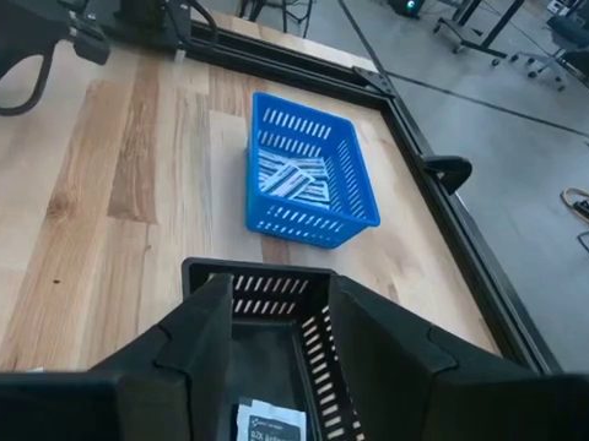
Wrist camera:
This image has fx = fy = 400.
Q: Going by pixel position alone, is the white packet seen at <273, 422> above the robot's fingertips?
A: No.
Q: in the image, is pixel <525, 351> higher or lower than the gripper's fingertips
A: Lower.
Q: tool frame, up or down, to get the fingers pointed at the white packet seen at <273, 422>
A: Down.
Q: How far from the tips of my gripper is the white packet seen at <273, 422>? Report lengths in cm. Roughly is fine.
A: Approximately 17 cm.
